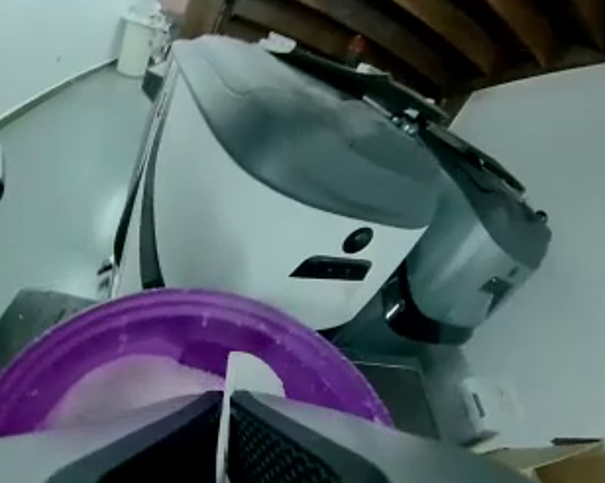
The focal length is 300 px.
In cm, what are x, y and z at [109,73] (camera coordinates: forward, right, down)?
(304.0, -241.0, -226.0)

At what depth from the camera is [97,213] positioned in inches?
53.92

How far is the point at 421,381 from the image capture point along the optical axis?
0.41m

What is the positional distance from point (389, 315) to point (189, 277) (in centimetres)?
67.9

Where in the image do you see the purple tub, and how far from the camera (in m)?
[122, 315], 0.113 m

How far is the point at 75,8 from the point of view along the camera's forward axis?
1782mm

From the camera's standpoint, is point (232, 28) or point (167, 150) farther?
point (232, 28)

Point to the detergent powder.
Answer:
(110, 393)

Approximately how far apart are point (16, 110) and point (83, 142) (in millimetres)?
629

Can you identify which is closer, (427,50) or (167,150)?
(167,150)

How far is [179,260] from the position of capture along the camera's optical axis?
17.24 inches

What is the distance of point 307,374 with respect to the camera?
0.15 metres

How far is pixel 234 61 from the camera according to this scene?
389 millimetres

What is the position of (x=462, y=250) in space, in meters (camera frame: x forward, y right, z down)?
(0.810, 0.446, 0.022)

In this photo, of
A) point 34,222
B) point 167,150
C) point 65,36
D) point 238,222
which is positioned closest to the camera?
point 238,222

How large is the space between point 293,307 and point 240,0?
142.9 centimetres

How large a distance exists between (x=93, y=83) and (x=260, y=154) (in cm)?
361.7

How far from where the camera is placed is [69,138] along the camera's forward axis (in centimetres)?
170.3

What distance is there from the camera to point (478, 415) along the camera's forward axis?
0.71 metres
